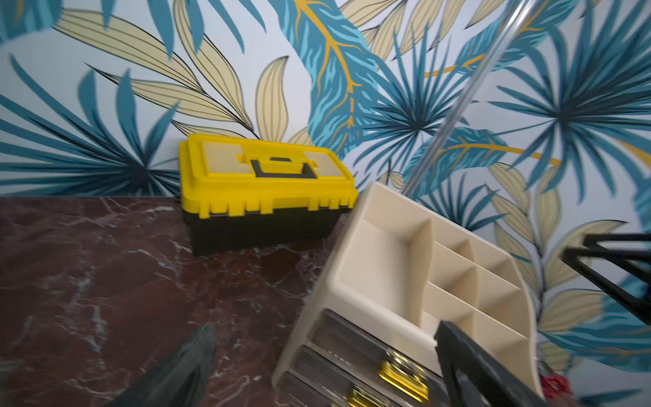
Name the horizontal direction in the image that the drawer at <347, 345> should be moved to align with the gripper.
left

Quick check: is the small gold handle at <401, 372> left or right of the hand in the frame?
right

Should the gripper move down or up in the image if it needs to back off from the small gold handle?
up

